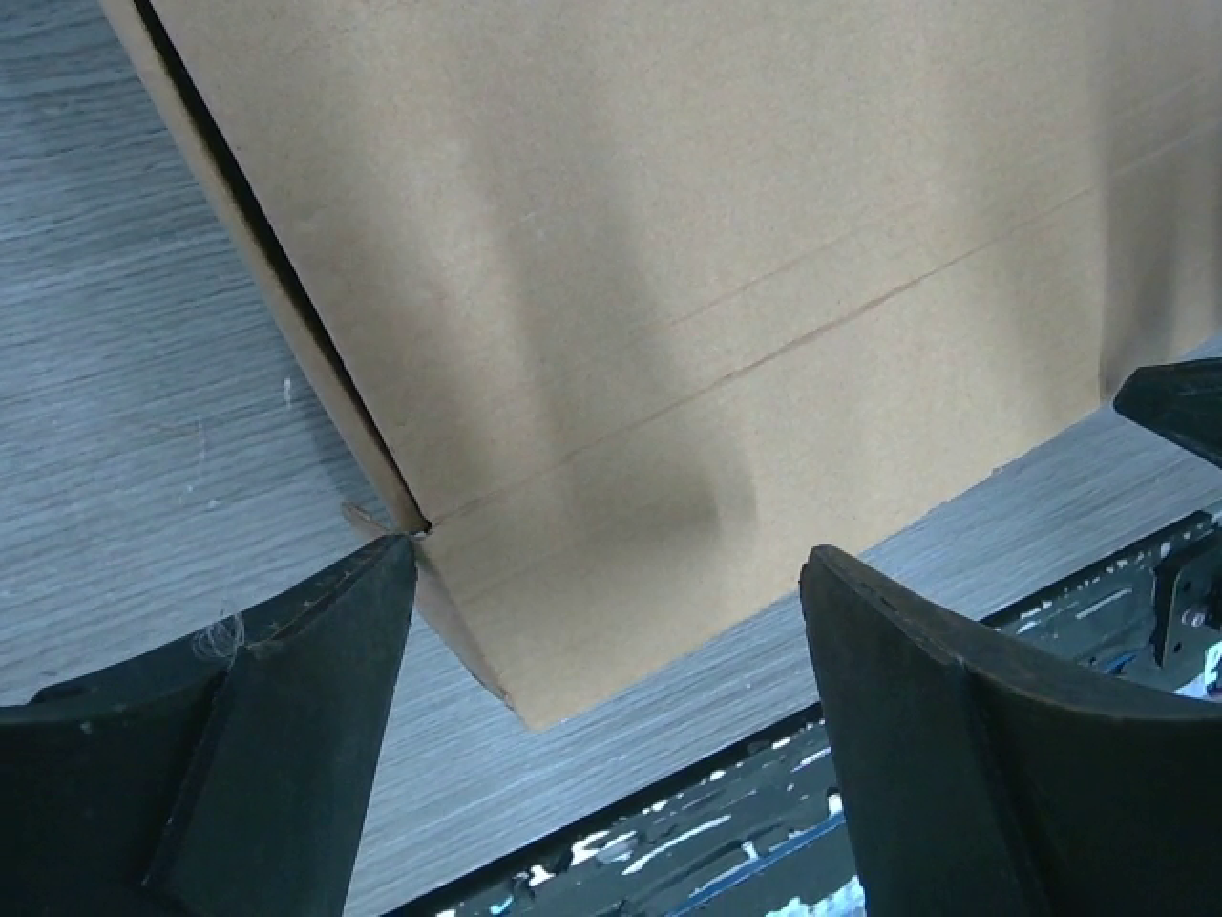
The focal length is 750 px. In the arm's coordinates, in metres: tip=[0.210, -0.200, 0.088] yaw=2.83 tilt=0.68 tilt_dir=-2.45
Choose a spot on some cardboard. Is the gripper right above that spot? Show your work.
Cardboard: pixel (663, 297)
Where the gripper would land: (592, 538)
Offset right in the image ≈ 0.016 m
Offset up in the image ≈ 0.048 m
Image right, in the arm's axes = (cos(yaw), sin(yaw)) = (cos(2.83), sin(2.83)) = (-0.952, 0.307)
Image up, in the arm's axes = (-sin(yaw), cos(yaw)) = (-0.307, -0.952)
Move = offset right × image right + offset up × image up = 0.016 × (-0.952, 0.307) + 0.048 × (-0.307, -0.952) = (-0.030, -0.041) m
Target = tip + move = (0.210, -0.200) + (-0.030, -0.041) = (0.180, -0.241) m
Distance to move = √((-0.030)² + (-0.041)²) = 0.051 m
Lined up (within 0.02 m)? 0.051 ≥ 0.02, so no
